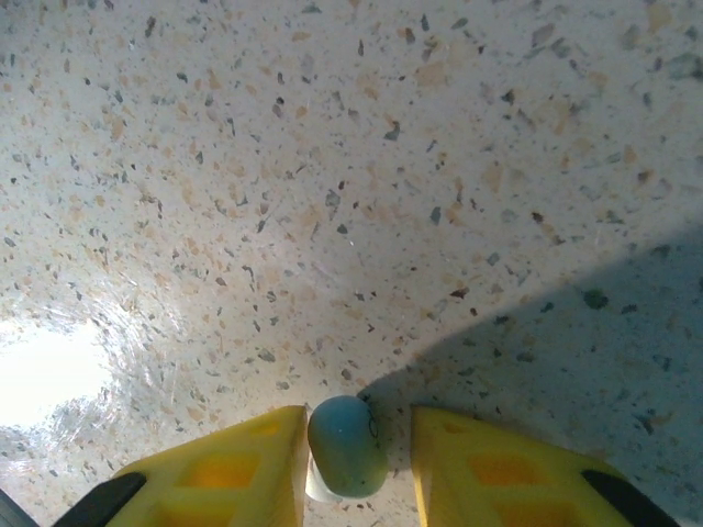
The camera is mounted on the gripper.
Query: Estimate, in the real 3D scene, the distance from the spot at <484, 259> to the spot at <328, 68>. I need it in centimeters. Tell me briefly.
Result: About 4.6 cm, straight-line.
Query: What's the range from the camera to the spot at <333, 165>? I need it in centimeters. Tell me briefly.
Result: Close to 8.4 cm.
Query: Less than 10 cm from the camera: is that where the spot at <484, 259> is? Answer yes or no.
Result: yes
Query: Along the viewing direction, how far away is the spot at <617, 434>? I need it in centimeters. Tell me briefly.
Result: Depth: 7.7 cm.
